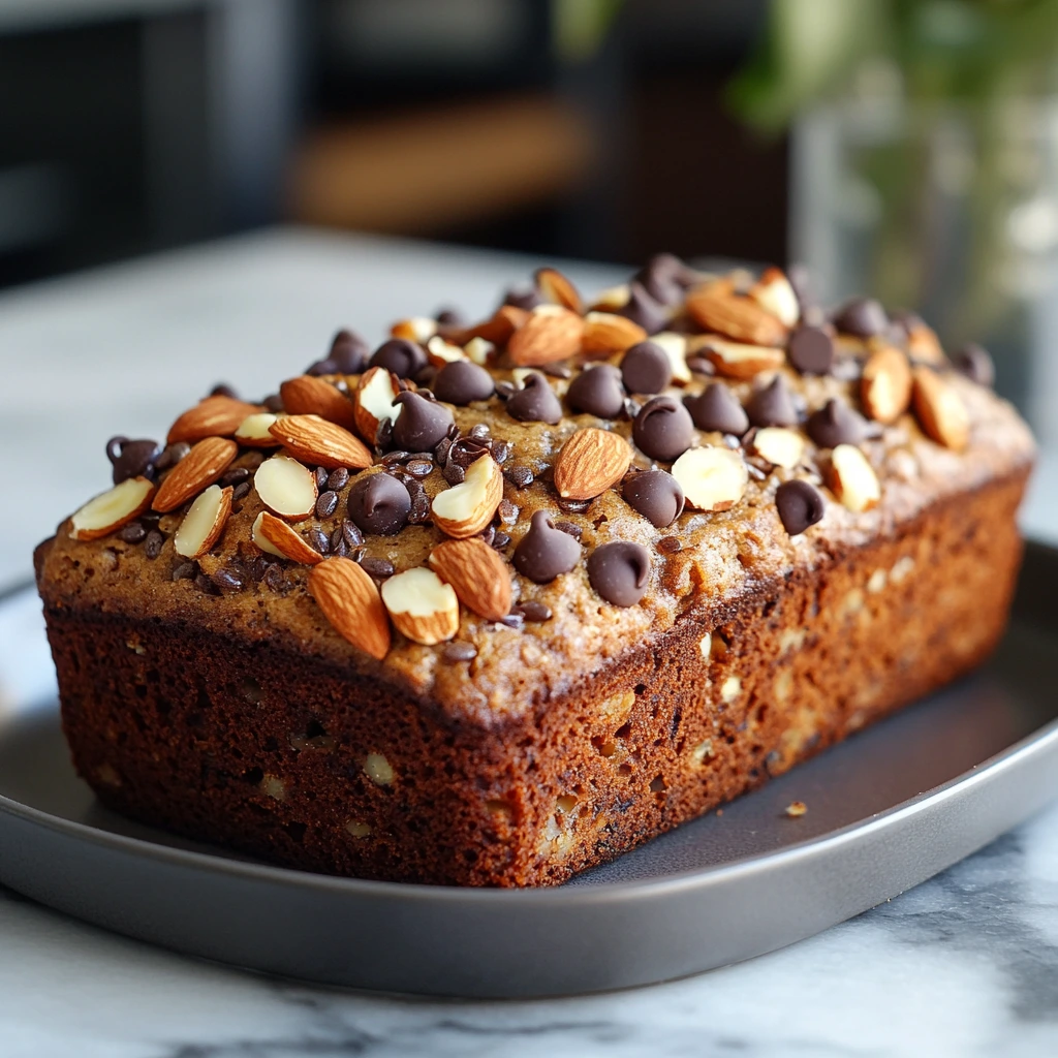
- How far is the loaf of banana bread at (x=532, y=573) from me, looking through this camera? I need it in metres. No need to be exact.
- Approximately 0.43 metres.
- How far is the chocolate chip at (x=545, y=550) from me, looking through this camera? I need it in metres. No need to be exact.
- Approximately 0.42 metres.
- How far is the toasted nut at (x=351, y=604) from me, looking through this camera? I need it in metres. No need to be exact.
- Approximately 0.42 metres.
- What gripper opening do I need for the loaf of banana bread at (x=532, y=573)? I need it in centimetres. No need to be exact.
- 11 centimetres, roughly.
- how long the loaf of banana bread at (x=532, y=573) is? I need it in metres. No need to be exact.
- Probably 0.19 metres.
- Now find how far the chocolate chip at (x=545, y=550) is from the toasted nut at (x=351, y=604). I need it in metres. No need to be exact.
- ~0.04 metres
